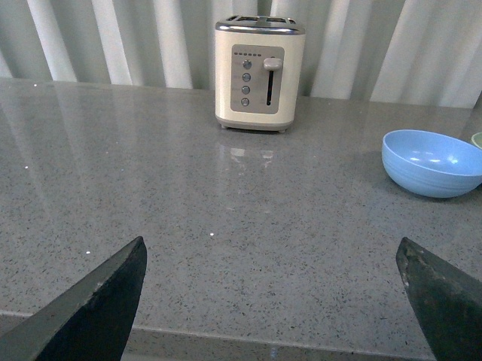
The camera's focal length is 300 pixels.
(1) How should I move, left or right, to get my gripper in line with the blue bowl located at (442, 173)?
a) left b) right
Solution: b
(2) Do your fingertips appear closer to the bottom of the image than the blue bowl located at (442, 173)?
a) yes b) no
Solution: a
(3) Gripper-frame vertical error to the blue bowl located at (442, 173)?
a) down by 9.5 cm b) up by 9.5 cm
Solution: a
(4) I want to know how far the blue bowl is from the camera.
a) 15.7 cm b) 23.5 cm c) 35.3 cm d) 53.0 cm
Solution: c
